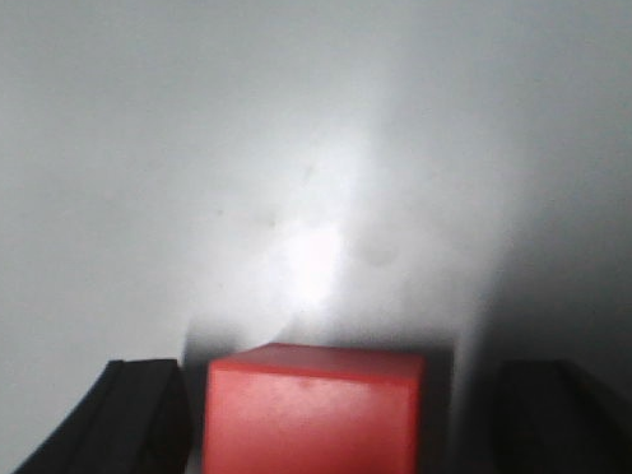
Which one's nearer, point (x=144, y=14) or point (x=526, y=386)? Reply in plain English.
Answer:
It's point (x=526, y=386).
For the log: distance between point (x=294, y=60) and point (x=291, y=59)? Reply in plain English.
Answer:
That's roughly 0.001 m.
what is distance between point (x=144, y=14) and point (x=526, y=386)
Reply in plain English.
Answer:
Close to 0.123 m.
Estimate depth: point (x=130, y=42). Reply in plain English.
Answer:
0.157 m, roughly.
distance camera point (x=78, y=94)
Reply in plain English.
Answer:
Estimated at 0.159 m.
